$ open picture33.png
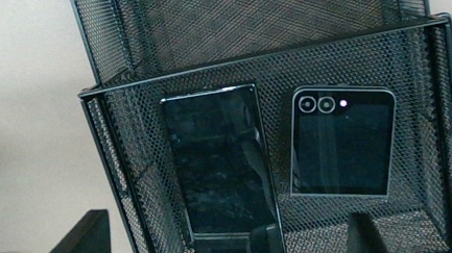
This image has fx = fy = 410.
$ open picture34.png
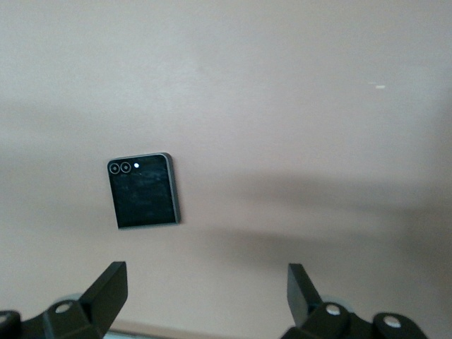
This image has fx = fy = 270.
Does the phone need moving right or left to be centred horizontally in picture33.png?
Left.
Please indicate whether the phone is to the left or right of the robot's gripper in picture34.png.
Left.
